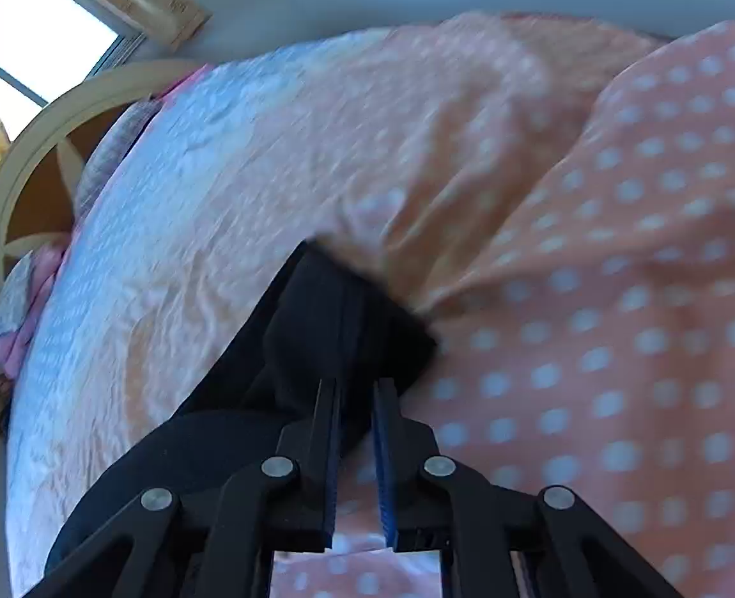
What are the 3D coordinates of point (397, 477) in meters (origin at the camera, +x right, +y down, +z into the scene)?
(0.007, 0.037, 0.076)

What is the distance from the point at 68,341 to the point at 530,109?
926 millimetres

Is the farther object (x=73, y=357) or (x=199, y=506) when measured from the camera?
(x=73, y=357)

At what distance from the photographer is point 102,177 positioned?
127.4 cm

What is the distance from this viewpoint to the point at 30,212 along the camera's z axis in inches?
52.28

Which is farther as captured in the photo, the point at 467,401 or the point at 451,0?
the point at 451,0

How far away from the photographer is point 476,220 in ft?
0.70

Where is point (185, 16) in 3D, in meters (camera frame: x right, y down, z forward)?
(-0.816, -1.275, 1.295)

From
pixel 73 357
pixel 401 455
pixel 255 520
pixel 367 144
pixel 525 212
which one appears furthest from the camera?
pixel 73 357

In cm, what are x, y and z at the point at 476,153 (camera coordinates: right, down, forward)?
(6.9, -9.1, 22.9)

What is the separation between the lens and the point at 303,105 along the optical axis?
17.12 inches

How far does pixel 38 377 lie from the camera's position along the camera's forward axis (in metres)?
0.82

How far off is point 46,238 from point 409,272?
78.83 inches

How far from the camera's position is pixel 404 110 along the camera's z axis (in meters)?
0.30

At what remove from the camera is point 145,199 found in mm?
729

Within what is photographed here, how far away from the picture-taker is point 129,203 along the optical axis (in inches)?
32.51

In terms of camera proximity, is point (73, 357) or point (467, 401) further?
point (73, 357)

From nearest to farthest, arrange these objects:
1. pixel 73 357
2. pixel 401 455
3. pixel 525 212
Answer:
pixel 401 455 → pixel 525 212 → pixel 73 357

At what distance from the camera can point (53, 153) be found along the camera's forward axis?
129.6 centimetres

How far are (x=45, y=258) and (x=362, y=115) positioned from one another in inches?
62.80

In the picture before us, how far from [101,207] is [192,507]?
141.2 cm

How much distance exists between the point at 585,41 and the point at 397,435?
1.028 ft

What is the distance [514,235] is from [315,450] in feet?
0.49
